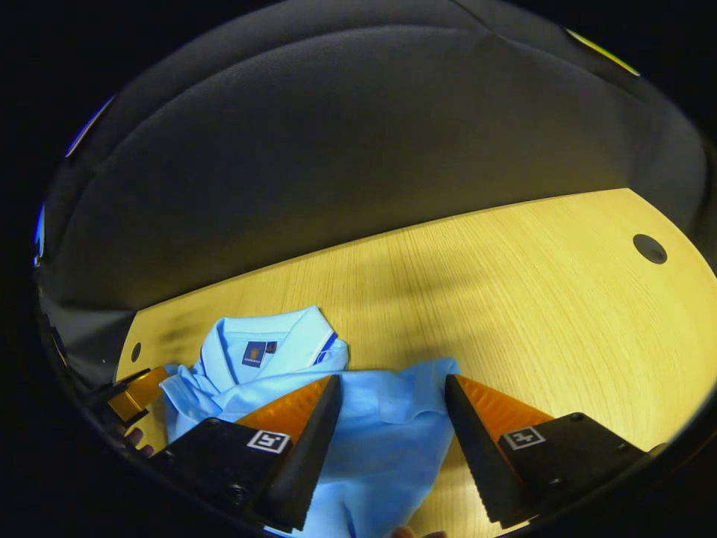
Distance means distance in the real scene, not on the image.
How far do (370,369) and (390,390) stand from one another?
31 millimetres

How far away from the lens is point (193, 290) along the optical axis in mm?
311

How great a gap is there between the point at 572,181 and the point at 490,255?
0.171 metres

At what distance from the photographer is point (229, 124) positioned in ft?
0.388

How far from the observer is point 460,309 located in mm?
168

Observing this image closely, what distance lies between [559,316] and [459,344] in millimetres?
83

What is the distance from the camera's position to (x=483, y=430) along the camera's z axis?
6.4 centimetres

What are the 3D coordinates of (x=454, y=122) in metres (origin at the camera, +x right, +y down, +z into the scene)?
(0.067, -0.127, 0.137)

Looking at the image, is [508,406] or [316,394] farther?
[316,394]

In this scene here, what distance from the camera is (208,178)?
154 mm

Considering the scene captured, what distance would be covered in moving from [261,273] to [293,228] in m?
0.102

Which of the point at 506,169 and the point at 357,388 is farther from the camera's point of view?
the point at 506,169

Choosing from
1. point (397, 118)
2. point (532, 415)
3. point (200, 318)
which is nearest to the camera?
point (532, 415)

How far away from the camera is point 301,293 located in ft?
0.799

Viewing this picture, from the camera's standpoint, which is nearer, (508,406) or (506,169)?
(508,406)

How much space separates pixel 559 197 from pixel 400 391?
304mm

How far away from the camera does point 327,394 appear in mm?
116

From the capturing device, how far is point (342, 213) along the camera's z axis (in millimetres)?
220

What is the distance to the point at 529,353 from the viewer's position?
4.82 inches

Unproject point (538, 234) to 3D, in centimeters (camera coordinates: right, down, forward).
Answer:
(17.8, -4.2, 18.6)

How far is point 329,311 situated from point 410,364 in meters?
0.092

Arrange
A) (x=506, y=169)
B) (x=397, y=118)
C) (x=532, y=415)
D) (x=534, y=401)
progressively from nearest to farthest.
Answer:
(x=532, y=415)
(x=534, y=401)
(x=397, y=118)
(x=506, y=169)

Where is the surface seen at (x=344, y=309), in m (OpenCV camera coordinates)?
(-0.013, 0.041, 0.209)
